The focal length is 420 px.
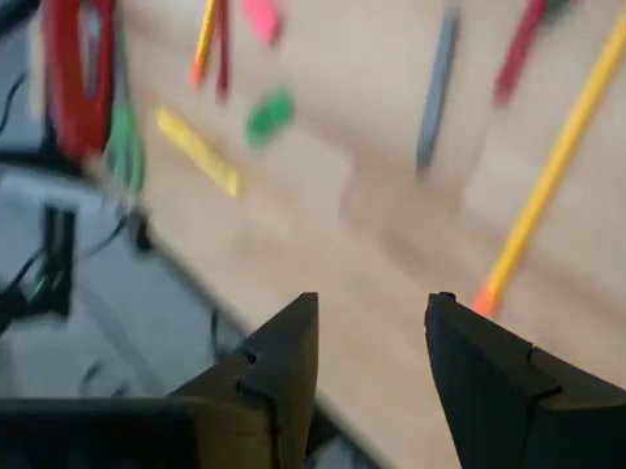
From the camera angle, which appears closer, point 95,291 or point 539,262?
point 539,262

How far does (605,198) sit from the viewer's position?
19.5 centimetres

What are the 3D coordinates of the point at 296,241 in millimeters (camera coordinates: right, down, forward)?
(-12, 6, 339)

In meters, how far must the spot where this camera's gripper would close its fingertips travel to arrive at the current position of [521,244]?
0.149

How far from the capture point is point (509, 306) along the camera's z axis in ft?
0.766

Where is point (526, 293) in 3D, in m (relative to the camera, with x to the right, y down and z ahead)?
(0.118, 0.033, 0.226)

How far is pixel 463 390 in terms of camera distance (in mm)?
81

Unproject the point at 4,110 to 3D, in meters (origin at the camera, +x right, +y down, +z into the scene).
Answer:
(-0.469, -0.190, 0.668)

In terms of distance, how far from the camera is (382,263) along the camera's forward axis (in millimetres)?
287

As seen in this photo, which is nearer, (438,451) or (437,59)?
(437,59)

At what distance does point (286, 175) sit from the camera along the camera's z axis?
1.098ft

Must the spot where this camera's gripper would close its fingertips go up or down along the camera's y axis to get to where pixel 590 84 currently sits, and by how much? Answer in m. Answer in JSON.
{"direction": "up", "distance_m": 0.090}

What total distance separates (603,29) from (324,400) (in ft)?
1.010

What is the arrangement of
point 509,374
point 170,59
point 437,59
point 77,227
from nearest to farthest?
point 509,374, point 437,59, point 170,59, point 77,227

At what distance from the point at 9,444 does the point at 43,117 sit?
67.1cm

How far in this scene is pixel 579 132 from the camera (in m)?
0.197

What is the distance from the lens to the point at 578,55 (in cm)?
19.4

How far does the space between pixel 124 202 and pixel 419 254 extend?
389 mm

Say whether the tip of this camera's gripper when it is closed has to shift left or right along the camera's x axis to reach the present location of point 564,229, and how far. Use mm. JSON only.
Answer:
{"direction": "right", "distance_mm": 112}

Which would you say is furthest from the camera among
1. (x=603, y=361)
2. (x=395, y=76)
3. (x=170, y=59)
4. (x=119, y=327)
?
(x=119, y=327)

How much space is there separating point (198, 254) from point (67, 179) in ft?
0.834

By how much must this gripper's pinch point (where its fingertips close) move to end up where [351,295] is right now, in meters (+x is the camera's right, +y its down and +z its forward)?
(0.012, 0.025, 0.202)

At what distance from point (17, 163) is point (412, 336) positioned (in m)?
0.517

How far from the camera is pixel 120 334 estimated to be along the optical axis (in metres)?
2.616

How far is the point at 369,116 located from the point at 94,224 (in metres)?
0.529

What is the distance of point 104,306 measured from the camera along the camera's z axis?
2704mm

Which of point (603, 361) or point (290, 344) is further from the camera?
point (603, 361)
